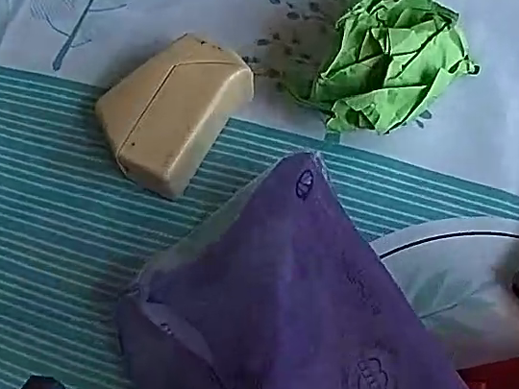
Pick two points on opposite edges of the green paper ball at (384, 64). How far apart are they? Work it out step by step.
Real size ≈ 4.8 cm
Endpoints: (344, 12), (423, 114)
Apparent size = √((423 − 344)² + (114 − 12)²) = 129 px
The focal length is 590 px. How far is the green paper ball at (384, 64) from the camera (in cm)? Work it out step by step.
Depth = focal length × real size ÷ apparent size = 590 × 4.8 ÷ 129 = 22.0 cm
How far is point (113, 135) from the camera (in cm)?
20.6
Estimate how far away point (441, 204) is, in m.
0.23
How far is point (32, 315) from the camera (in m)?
0.20
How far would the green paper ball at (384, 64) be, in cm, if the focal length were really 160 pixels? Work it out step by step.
Depth = focal length × real size ÷ apparent size = 160 × 4.8 ÷ 129 = 6.0 cm
